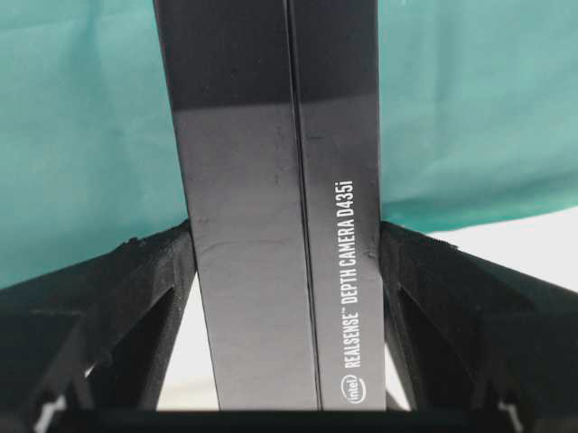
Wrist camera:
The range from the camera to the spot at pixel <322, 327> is 16.4 centimetres.
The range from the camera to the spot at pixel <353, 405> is 17.4 centimetres.
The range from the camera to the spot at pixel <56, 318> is 9.3 centimetres.
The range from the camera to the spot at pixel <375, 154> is 14.5 centimetres.
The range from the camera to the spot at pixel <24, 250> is 50.7 centimetres.
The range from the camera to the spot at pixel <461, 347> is 10.5 centimetres.
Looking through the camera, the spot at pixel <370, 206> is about 15.0 centimetres away.
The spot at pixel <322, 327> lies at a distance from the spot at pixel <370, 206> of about 3.9 centimetres.
